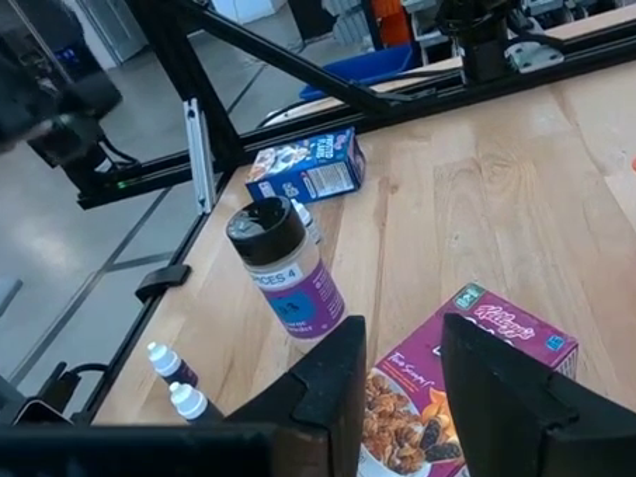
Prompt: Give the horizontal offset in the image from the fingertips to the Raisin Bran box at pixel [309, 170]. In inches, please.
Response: 2.4 to the left

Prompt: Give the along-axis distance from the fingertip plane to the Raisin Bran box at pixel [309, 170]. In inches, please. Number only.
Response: 15.1

